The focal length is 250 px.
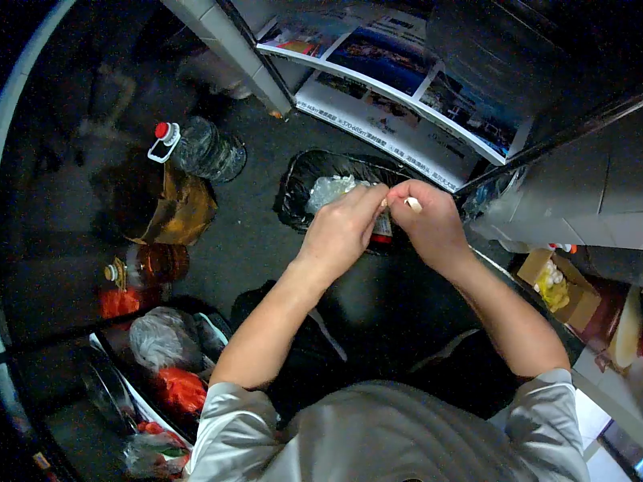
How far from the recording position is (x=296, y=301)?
0.298m

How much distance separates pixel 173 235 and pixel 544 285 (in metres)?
1.162

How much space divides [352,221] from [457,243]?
0.120 meters

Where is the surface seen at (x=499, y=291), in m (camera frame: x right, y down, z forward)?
(0.204, 0.058, 0.228)

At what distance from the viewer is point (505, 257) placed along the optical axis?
0.596 meters

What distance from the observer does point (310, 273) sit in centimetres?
29.8

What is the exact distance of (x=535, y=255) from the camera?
0.507m

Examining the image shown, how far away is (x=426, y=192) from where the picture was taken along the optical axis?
0.249 metres

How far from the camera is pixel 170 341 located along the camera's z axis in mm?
545

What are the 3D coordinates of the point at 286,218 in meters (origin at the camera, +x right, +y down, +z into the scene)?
(-0.066, -0.043, 0.466)

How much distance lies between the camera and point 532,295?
506 mm

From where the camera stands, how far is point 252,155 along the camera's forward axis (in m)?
0.785

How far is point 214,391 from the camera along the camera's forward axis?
0.837 ft

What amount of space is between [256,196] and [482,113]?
70.5 cm

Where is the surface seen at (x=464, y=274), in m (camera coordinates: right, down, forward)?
(0.160, 0.038, 0.243)

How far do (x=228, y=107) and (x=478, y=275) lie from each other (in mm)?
874

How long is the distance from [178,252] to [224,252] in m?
0.179
